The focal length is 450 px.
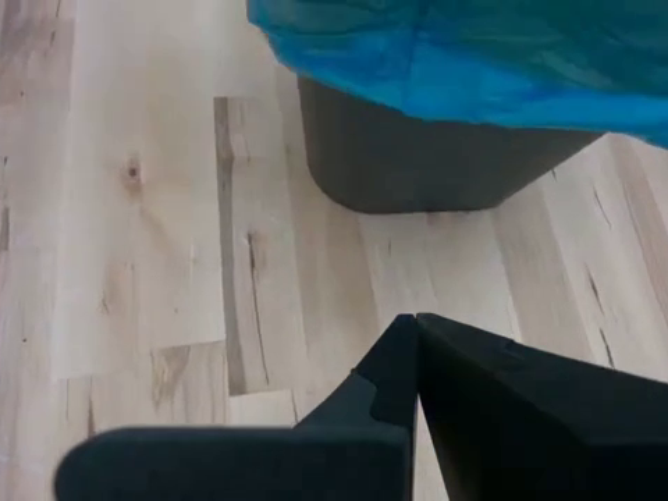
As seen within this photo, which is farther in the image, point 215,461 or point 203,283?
point 203,283

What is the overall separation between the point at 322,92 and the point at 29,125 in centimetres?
22.0

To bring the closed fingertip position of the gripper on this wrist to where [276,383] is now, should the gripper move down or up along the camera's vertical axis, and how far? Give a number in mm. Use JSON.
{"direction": "down", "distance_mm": 54}

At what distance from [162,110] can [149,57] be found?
45mm

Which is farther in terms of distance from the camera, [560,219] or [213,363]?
[560,219]

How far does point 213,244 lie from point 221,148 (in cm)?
6.8

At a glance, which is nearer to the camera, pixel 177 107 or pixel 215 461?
pixel 215 461

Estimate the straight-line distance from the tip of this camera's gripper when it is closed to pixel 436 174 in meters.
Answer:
0.145

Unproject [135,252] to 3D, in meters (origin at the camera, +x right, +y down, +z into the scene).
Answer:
(-0.116, 0.001, 0.275)

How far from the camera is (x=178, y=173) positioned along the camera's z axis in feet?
0.965

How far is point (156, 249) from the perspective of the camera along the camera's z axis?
276mm

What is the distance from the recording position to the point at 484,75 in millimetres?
146

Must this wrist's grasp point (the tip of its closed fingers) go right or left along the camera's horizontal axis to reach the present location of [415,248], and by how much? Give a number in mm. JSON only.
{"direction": "right", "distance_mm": 33}

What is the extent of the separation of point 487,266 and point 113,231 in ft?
0.760

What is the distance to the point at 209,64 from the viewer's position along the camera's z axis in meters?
0.326

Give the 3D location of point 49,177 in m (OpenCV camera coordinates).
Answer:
(-0.173, -0.045, 0.288)

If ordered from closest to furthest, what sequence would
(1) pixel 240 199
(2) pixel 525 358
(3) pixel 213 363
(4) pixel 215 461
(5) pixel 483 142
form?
(4) pixel 215 461 → (2) pixel 525 358 → (5) pixel 483 142 → (3) pixel 213 363 → (1) pixel 240 199

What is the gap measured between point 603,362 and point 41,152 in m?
0.375

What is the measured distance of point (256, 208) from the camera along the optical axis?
0.289 meters

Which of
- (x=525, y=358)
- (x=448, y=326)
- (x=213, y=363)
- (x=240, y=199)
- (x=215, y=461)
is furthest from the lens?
(x=240, y=199)

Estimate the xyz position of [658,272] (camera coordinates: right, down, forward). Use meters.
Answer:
(0.224, 0.015, 0.290)

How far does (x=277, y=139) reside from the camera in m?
0.308

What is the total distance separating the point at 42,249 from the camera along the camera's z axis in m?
0.272

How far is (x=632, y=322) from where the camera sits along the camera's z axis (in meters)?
0.277

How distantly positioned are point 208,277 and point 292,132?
11.3cm

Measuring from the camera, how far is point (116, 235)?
0.910 ft

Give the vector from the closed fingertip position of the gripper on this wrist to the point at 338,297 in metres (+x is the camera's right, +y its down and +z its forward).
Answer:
(-0.016, 0.009, 0.164)
